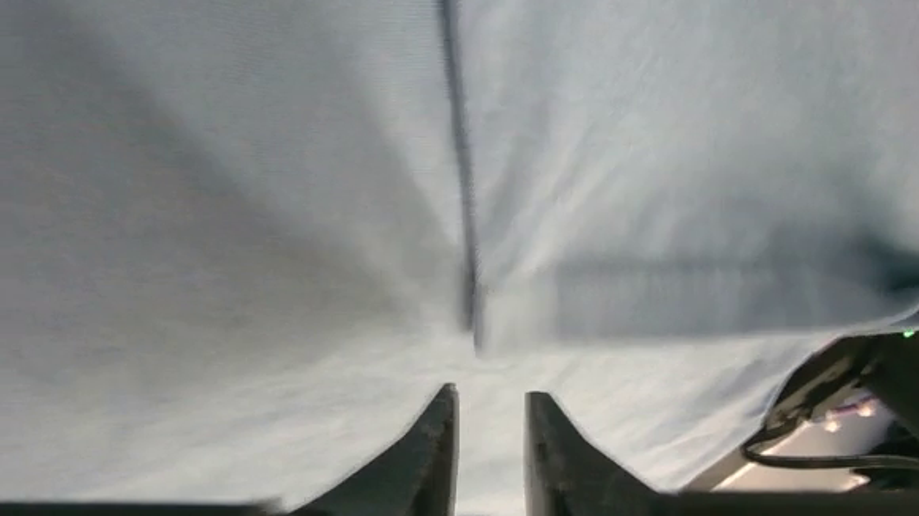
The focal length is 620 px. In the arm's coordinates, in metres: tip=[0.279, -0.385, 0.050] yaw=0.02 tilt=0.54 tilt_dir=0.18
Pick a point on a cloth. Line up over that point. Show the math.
Cloth: pixel (645, 163)
Where the gripper would land: (434, 310)
Gap right in the picture ≈ 0.065 m
Gap up in the picture ≈ 0.027 m
Picture right, in the arm's axes = (cos(yaw), sin(yaw)) = (cos(0.02), sin(0.02)) = (1.000, 0.020)
Picture up, in the arm's axes = (-sin(yaw), cos(yaw)) = (-0.020, 1.000)
Move = gap right × picture right + gap up × picture up = 0.065 × (1.000, 0.020) + 0.027 × (-0.020, 1.000) = (0.064, 0.028) m
Goal = tip + move = (0.279, -0.385) + (0.064, 0.028) = (0.343, -0.357) m
Distance to move = √(0.064² + 0.028²) = 0.070 m
Lined up already (within 0.02 m)? 0.070 ≥ 0.02, so no
